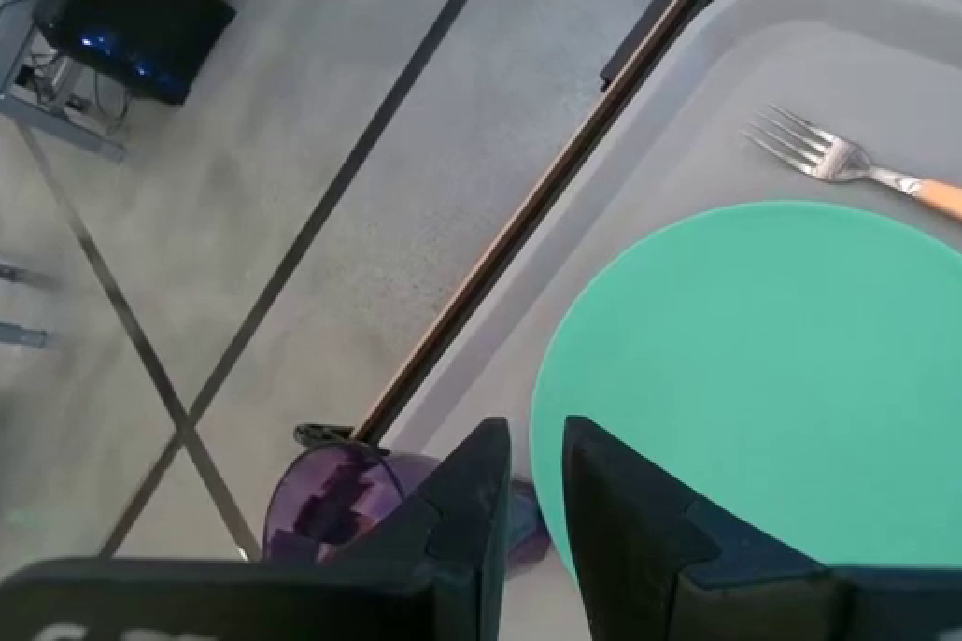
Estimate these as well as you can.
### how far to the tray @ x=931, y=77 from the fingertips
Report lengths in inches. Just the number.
13.5

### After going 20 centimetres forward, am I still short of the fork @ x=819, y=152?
Yes.

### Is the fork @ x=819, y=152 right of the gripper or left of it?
right

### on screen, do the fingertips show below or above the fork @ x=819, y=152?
Below.

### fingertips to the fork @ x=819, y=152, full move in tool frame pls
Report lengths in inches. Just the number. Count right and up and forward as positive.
7.2, 1.6, 10.1

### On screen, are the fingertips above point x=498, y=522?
Yes.

